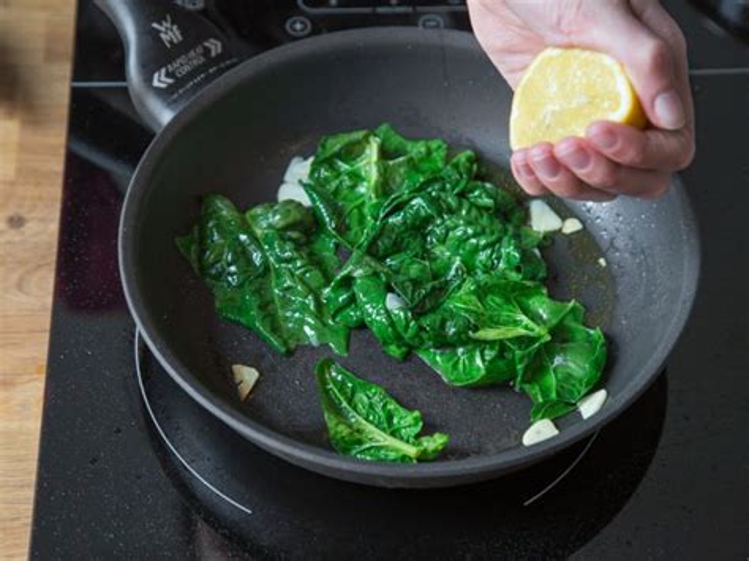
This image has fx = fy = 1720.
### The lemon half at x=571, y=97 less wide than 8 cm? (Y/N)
Y

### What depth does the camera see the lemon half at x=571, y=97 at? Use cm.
81.7 cm

